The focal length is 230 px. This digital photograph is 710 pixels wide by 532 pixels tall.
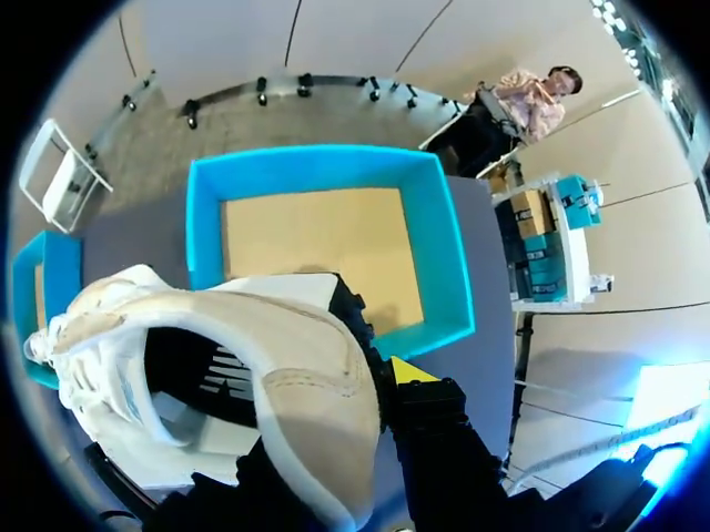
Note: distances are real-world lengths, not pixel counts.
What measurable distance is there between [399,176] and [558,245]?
145.6cm

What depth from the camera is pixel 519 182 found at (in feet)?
6.308

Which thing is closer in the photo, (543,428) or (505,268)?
(505,268)

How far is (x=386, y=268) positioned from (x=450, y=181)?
30.3 cm

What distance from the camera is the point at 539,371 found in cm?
145.2

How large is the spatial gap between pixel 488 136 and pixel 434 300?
1110 millimetres

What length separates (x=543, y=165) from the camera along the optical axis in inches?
63.75

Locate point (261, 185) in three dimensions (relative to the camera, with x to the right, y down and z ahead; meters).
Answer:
(-0.176, -0.140, 0.328)

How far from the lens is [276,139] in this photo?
3.768 feet

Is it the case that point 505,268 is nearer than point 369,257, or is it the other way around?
point 369,257

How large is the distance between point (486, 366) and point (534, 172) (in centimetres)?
218.2

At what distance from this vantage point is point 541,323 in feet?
5.028

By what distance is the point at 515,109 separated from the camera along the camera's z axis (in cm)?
96.8

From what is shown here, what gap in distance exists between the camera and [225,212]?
1.116 ft

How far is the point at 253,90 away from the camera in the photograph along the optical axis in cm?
110.2

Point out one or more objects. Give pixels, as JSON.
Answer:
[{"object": "shoe", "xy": [300, 377]}]

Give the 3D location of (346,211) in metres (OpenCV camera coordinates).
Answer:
(-0.044, -0.114, 0.423)

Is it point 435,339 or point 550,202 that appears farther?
point 550,202
